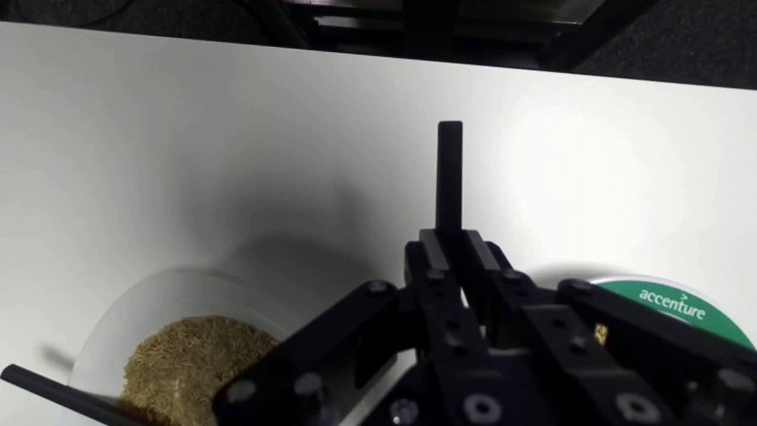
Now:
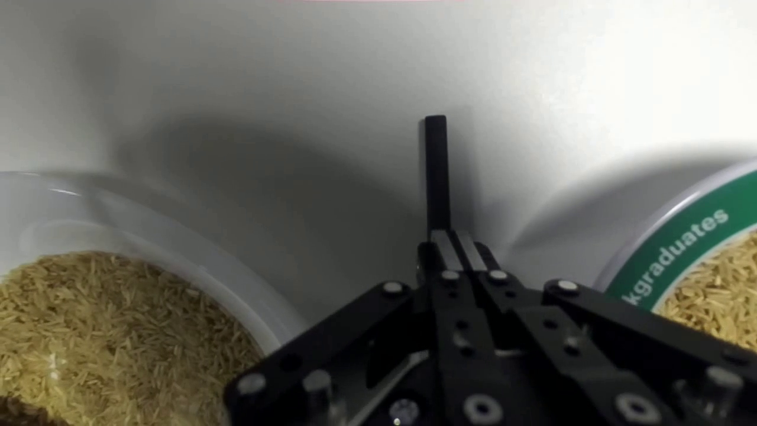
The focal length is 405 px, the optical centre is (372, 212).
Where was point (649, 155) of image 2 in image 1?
[545, 268]
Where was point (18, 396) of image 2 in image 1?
[152, 407]
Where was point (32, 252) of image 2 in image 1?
[178, 316]
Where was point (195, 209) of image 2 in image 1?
[275, 290]
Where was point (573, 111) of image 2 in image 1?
[500, 241]
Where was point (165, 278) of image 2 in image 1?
[258, 333]
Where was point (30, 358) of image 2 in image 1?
[163, 382]
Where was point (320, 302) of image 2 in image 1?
hidden
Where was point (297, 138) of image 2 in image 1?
[340, 250]
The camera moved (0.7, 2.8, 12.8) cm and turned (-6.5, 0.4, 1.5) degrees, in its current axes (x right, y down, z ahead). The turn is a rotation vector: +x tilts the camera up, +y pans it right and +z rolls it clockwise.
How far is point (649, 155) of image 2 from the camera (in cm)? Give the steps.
In image 1: (545, 268)
Lens distortion: small
Without the rotation = (545, 268) rotated by (6.5, -0.4, -1.5) degrees = (541, 217)
Shift in x = 541 - 649 = -108 px
Pixels from centre = 541 - 372 = 169 px
Depth = (focal length × move right - pixels from centre × move ahead) / shift = (405 × 0.7 - 169 × 12.8) / (-108) = (283.5 - 2163.2) / (-108) = -1879.7 / (-108) = 17.4 cm
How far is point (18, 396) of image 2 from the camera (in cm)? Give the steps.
In image 1: (152, 407)
Lens distortion: small
Without the rotation = (152, 407) rotated by (6.5, -0.4, -1.5) degrees = (163, 359)
Shift in x = 163 - 18 = 145 px
Pixels from centre = 163 - 372 = -209 px
Depth = (focal length × move right - pixels from centre × move ahead) / shift = (405 × 0.7 - (-209) × 12.8) / 145 = (283.5 - (-2675.2)) / 145 = 2958.7 / 145 = 20.4 cm
